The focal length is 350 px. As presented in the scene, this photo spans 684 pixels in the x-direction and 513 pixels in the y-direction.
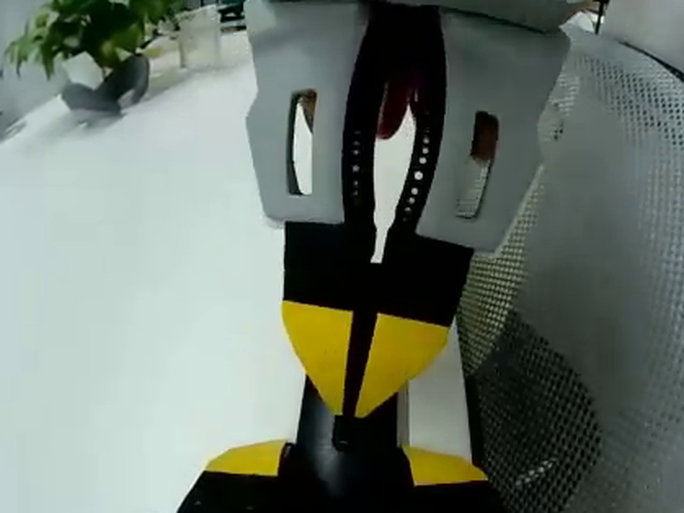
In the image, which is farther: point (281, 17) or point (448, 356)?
point (448, 356)

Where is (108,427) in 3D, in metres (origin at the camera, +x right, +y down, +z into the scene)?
(-0.114, 0.081, 0.124)

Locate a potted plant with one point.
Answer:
(93, 26)

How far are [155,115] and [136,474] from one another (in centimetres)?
47.4

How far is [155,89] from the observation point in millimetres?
541

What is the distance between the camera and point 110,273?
0.20 m

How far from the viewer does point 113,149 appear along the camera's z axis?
34.9 cm

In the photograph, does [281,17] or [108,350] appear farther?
[108,350]

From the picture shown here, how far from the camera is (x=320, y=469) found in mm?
101

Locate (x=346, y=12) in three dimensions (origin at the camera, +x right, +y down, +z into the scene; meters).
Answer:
(0.001, -0.060, 0.069)

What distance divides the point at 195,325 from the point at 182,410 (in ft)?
0.16

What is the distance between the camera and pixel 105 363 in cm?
14.9

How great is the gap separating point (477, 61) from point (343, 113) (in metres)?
0.04

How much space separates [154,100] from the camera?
1.592ft

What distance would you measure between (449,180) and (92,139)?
52.0 centimetres

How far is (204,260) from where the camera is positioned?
0.675 ft

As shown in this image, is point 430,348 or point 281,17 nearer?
point 281,17

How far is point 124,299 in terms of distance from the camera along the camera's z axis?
18.1 centimetres
